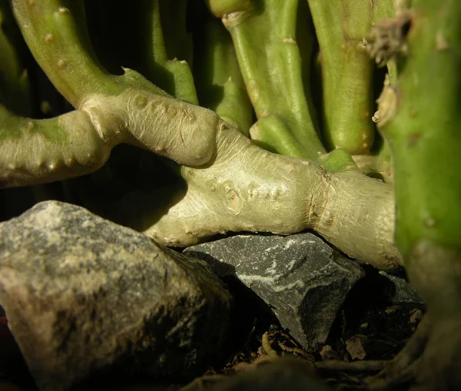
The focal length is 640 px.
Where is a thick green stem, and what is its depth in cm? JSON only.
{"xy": [221, 77], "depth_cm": 19.5}
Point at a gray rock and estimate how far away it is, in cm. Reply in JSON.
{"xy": [287, 277], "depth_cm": 15.6}
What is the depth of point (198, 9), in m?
0.20
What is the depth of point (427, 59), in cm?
12.1
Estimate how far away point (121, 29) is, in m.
0.18
